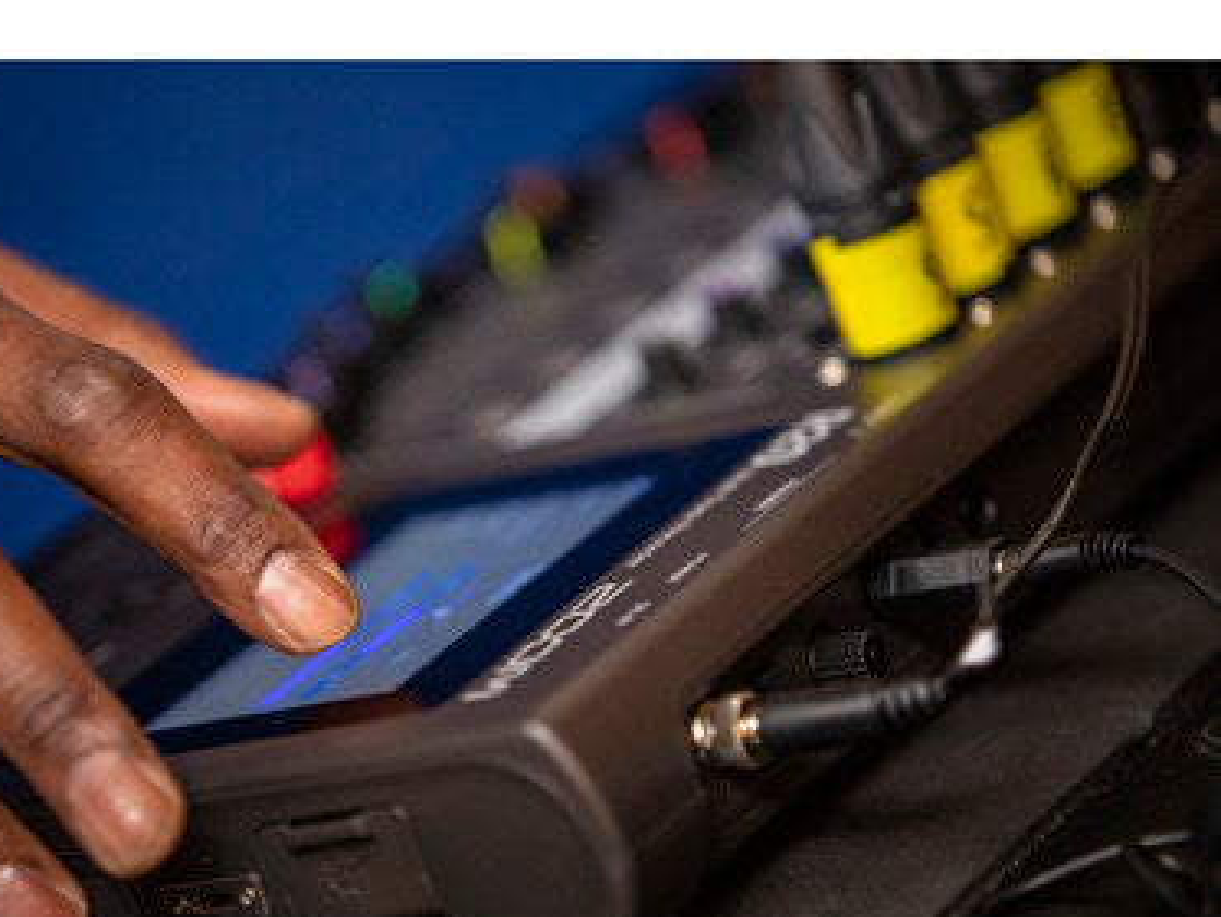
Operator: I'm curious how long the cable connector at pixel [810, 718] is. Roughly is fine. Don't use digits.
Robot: four centimetres
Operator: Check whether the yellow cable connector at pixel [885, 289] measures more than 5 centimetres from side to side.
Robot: no
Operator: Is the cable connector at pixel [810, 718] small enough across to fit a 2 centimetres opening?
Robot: yes
